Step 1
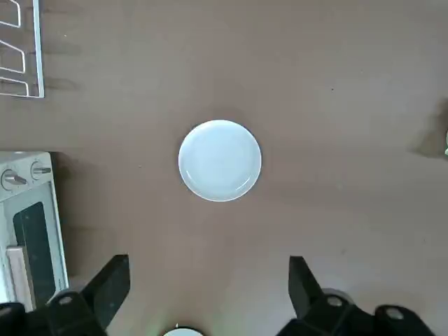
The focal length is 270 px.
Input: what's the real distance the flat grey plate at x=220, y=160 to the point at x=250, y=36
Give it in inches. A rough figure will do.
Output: Approx. 11 inches.
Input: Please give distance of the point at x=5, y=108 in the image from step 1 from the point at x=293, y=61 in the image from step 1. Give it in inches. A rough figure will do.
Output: Approx. 25 inches.
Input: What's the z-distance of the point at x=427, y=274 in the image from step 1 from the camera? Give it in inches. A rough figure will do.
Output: Approx. 28 inches.
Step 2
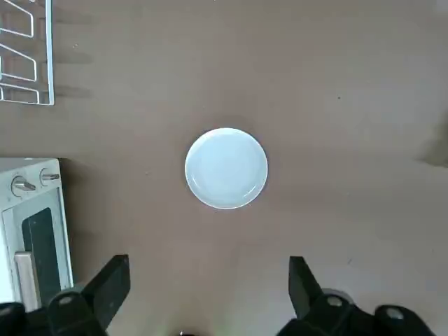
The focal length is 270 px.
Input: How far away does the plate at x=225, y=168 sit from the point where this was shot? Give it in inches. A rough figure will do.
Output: Approx. 24 inches.
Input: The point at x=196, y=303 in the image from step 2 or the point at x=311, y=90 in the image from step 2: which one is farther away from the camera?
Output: The point at x=196, y=303 in the image from step 2.
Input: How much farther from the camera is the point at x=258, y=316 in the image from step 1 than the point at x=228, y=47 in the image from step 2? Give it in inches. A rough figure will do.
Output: 6 inches.
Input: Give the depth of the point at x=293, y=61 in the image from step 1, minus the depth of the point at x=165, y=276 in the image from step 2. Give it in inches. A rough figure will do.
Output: -4 inches.
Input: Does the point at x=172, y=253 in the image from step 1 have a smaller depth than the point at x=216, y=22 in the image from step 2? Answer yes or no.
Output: No.
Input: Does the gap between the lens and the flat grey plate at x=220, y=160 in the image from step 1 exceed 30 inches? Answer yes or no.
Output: No.
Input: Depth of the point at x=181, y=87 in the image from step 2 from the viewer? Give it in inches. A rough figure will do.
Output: Approx. 23 inches.
